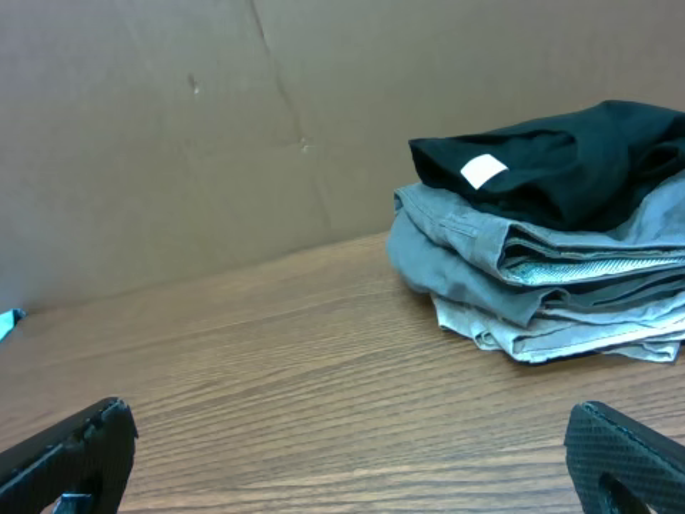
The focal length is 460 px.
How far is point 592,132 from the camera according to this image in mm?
373

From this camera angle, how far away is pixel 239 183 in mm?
617

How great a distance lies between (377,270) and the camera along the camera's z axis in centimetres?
54.4

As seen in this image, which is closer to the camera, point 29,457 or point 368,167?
point 29,457

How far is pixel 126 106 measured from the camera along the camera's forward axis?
57.2 centimetres

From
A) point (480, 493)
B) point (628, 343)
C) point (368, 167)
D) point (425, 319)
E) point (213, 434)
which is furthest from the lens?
point (368, 167)

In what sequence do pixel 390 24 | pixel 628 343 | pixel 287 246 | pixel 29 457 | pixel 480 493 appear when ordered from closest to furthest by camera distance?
1. pixel 29 457
2. pixel 480 493
3. pixel 628 343
4. pixel 390 24
5. pixel 287 246

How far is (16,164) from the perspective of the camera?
2.025 ft

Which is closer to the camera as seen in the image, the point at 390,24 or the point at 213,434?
the point at 213,434

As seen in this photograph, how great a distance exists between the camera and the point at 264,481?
0.322m

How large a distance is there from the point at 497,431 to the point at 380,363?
12.0 cm

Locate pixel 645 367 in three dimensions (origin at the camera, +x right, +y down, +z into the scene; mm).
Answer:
(207, 76, 311)

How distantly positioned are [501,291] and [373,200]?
1.073ft

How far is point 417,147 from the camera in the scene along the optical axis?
469mm

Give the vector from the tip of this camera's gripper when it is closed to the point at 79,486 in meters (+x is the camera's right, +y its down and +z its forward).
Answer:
(-0.046, 0.005, -0.016)

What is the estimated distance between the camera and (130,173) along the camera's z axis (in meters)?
0.615

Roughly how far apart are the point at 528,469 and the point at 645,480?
23.1 centimetres

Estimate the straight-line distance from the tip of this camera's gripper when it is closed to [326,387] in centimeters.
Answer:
30.4

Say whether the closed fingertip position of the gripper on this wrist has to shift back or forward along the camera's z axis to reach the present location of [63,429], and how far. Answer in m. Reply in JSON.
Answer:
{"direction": "back", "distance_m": 0.019}

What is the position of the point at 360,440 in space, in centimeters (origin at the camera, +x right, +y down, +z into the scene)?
(1.3, 13.0, 32.9)

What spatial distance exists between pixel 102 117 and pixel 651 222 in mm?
603

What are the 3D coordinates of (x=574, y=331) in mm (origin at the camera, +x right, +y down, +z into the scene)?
(163, 53, 322)

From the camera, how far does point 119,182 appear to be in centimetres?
62.2

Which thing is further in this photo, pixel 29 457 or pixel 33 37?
pixel 33 37

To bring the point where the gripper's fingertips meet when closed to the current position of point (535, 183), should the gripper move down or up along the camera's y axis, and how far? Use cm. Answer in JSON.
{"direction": "up", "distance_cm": 9.0}

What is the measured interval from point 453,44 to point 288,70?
0.194 meters

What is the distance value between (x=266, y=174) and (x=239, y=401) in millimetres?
312
